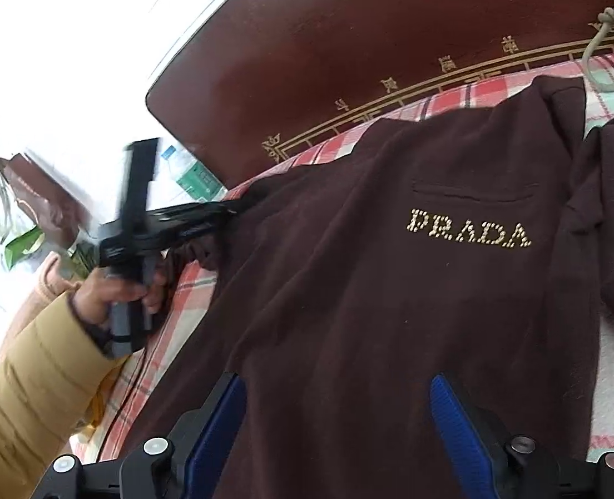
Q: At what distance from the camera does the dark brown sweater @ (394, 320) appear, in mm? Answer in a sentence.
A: Seen from the camera, the dark brown sweater @ (394, 320) lies at a depth of 178 mm.
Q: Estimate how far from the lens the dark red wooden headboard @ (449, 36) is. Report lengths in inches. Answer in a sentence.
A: The dark red wooden headboard @ (449, 36) appears at a camera distance of 11 in.
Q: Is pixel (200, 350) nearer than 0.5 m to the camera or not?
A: Yes
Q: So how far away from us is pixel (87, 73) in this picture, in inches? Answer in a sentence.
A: The camera is separated from pixel (87, 73) by 21 in.
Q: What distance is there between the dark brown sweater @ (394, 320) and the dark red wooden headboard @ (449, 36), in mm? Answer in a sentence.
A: The estimated distance from the dark red wooden headboard @ (449, 36) to the dark brown sweater @ (394, 320) is 304 mm.
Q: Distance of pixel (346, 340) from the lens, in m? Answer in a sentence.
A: In this image, the depth of pixel (346, 340) is roughly 0.19 m.
